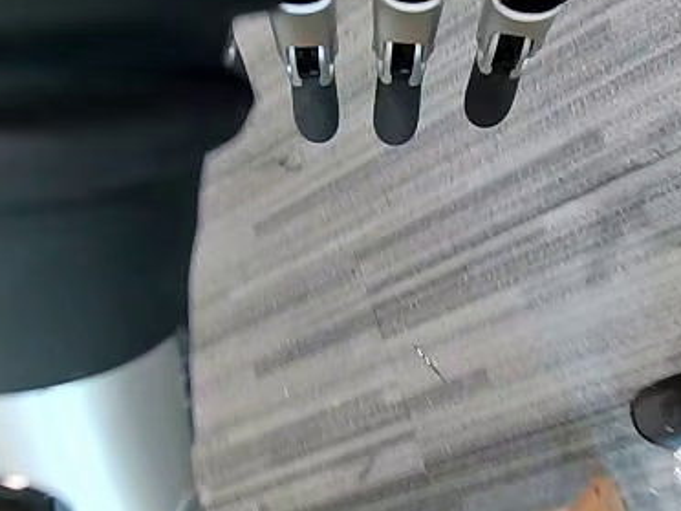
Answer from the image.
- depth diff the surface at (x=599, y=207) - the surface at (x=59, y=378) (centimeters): 50.2
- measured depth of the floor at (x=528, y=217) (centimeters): 60.8
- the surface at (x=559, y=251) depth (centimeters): 59.0
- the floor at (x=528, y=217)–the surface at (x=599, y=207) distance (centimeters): 7.3
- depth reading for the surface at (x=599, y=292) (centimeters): 56.9
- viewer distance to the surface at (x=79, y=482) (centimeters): 8.3
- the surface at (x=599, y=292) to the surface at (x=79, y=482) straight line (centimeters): 57.7
